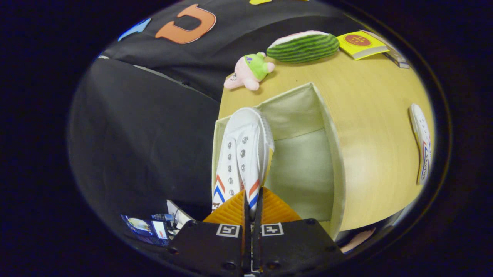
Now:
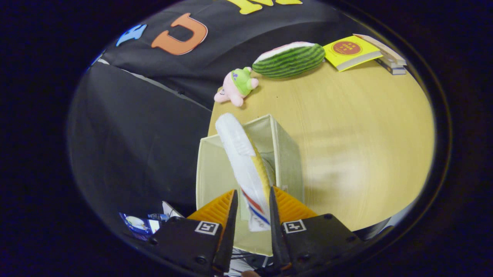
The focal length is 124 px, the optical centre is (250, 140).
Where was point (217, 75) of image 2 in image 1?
[224, 63]
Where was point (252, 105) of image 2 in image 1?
[268, 91]
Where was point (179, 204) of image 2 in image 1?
[184, 202]
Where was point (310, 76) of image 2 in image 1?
[328, 63]
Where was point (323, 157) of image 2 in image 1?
[355, 142]
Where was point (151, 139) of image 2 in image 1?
[153, 133]
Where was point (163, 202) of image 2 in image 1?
[167, 201]
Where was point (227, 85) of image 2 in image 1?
[240, 70]
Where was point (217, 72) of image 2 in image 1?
[225, 61]
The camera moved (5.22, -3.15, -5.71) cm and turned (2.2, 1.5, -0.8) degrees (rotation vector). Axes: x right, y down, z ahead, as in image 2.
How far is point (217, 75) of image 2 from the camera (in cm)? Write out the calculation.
Match in image 1: (224, 63)
Lens distortion: too large to triangulate
Depth ~ 63.2 cm
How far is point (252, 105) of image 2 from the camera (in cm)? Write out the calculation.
Match in image 1: (268, 91)
Lens distortion: too large to triangulate
Depth ~ 48.8 cm
